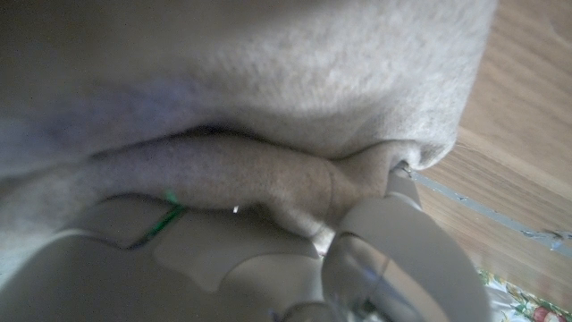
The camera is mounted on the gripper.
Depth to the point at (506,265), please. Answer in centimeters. Approximately 31.0 centimeters.
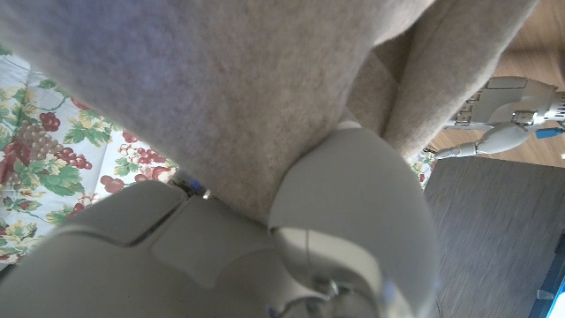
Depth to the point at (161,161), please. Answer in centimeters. Approximately 61.1 centimeters.
